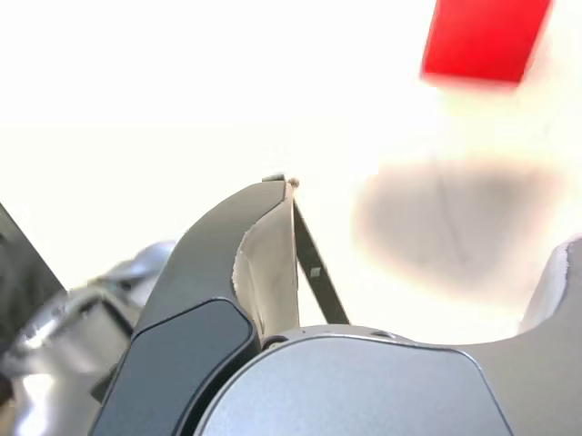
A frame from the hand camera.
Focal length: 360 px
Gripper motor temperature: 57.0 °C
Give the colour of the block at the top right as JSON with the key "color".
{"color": "red"}
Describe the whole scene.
A grey gripper is open over a bright, overexposed white surface. A red block sits at the top right, a thin dark strip is next to the left finger, and a blurry shiny grey object is at the lower left. A soft grey shadow falls on the surface between the fingers.
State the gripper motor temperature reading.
57.0 °C
Could you estimate how far the red cube located at (x=486, y=40) is from the camera?
14.1 cm
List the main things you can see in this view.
gripper, red block, thin dark strip, shiny grey object, white surface
